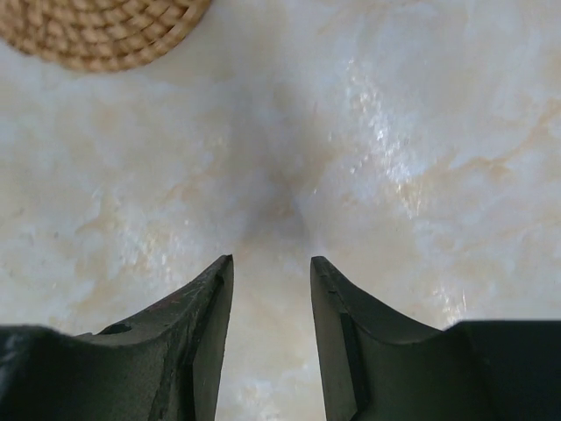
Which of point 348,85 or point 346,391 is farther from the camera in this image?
point 348,85

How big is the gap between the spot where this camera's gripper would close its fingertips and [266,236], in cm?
1.4

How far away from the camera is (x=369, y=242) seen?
158mm

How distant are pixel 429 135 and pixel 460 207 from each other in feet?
0.12

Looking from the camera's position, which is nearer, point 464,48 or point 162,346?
point 162,346

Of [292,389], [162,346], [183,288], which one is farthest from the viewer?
[292,389]

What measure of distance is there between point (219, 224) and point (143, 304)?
6.2 cm

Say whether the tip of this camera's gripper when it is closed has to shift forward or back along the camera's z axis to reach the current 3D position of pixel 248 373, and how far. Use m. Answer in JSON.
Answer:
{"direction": "forward", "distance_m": 0.041}

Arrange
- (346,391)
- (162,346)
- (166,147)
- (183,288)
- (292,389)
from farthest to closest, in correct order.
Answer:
1. (292,389)
2. (166,147)
3. (183,288)
4. (346,391)
5. (162,346)

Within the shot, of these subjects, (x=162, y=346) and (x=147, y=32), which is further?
(x=147, y=32)

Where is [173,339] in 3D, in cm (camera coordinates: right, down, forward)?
(-2.0, 2.4, 6.5)

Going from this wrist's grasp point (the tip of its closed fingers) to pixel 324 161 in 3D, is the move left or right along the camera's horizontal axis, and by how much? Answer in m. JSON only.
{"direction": "right", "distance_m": 0.022}

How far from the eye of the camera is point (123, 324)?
0.08 metres

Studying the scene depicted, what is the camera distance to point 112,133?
14.3cm

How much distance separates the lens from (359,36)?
5.01 inches

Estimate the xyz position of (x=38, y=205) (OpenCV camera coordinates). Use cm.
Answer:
(-11.1, -0.4, 15.6)

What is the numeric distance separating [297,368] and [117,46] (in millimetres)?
174

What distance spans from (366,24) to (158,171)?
4.00 inches

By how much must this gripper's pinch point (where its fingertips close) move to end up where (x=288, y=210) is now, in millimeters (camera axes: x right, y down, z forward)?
(7, -21, 5)

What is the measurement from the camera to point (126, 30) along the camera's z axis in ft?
0.41

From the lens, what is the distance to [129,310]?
176 millimetres

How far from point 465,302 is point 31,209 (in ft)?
0.70

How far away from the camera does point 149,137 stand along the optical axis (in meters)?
0.14

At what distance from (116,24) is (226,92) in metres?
0.04

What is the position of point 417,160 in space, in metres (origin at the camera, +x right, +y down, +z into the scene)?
(0.058, -0.022, 0.144)

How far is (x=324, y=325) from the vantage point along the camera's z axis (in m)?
0.11

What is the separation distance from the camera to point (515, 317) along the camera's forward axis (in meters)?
0.17
